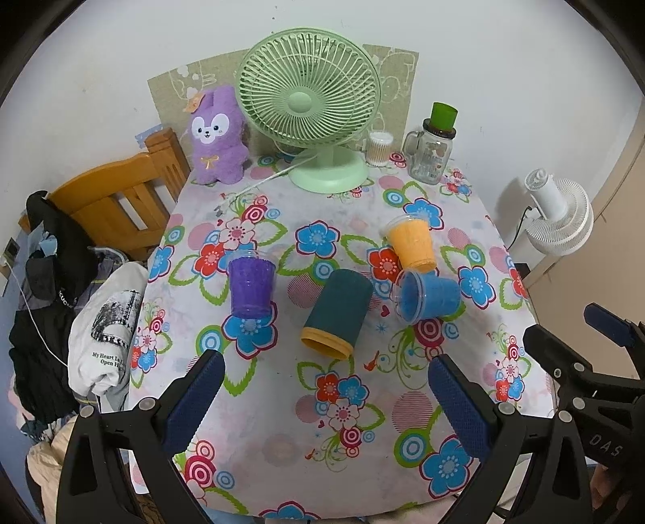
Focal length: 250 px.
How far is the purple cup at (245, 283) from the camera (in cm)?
34.4
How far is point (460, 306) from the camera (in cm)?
35.7
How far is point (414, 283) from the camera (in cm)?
32.0
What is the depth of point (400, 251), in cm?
36.4
